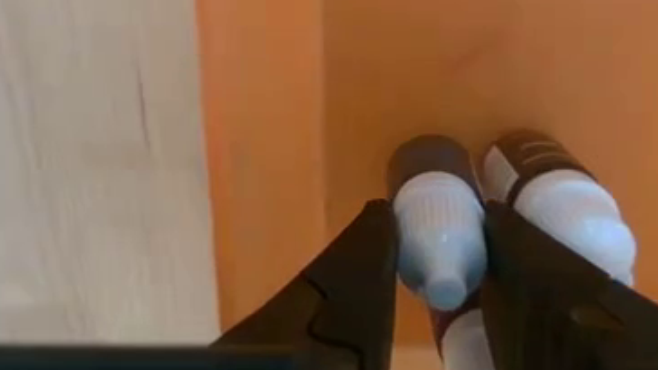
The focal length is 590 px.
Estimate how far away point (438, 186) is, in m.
0.101
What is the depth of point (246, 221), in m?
0.130
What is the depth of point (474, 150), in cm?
12.8
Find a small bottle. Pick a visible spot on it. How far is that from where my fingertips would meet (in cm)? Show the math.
Where the fingertips would meet: pixel (439, 249), depth ≈ 10.9 cm
Small bottle: pixel (431, 181), depth ≈ 10.2 cm
Ahead = object depth - fingertip depth = 10.2 - 10.9 = -0.7 cm
Right of the fingertips ≈ -0.2 cm
Down from the fingertips ≈ -1.3 cm
Straight-line distance = √(ahead² + right² + down²) = √((-0.7)² + (-0.2)² + (-1.3)²) = 1.5 cm
